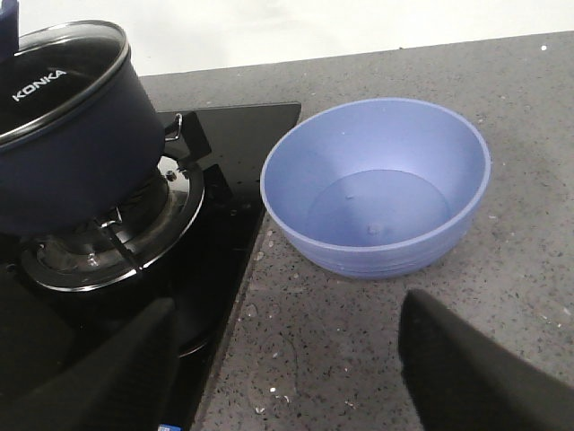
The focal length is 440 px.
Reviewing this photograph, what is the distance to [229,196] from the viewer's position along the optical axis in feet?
1.330

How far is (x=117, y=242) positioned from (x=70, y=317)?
0.246 feet

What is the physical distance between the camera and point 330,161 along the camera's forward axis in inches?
14.22

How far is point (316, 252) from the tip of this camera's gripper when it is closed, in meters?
0.143

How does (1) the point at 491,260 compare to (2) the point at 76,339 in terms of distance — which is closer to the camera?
(1) the point at 491,260

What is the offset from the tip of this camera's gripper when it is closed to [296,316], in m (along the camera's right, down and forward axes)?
(0.003, 0.045, 0.189)

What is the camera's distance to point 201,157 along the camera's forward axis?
0.436 meters

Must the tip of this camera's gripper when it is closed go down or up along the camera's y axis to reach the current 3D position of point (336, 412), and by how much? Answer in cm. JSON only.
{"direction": "down", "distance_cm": 8.8}

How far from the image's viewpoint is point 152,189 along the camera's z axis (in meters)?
0.387

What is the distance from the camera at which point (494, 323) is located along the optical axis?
0.272 m

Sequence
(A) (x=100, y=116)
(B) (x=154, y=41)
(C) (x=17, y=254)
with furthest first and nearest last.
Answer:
(B) (x=154, y=41) > (C) (x=17, y=254) > (A) (x=100, y=116)

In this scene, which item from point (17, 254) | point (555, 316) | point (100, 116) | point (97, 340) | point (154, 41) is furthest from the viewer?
point (154, 41)

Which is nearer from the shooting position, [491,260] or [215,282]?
[491,260]

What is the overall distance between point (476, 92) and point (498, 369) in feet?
1.358

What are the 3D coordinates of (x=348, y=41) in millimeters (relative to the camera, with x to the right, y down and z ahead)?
(72, -203, 546)

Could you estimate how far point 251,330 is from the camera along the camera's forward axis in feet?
1.006

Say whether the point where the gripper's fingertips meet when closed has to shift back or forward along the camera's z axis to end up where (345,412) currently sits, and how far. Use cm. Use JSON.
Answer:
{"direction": "forward", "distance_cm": 13.9}

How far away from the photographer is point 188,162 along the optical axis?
1.412 ft

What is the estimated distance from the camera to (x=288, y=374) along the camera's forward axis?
279mm

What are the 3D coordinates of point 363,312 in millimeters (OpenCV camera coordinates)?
(49, 72, 297)

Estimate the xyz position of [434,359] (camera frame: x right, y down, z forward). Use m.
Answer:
(0.030, 0.032, 0.093)

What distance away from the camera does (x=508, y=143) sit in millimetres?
376

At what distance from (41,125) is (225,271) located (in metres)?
0.161

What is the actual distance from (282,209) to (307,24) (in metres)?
0.321

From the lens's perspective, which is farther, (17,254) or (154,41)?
(154,41)

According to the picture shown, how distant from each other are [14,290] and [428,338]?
1.287 ft

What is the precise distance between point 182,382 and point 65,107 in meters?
0.188
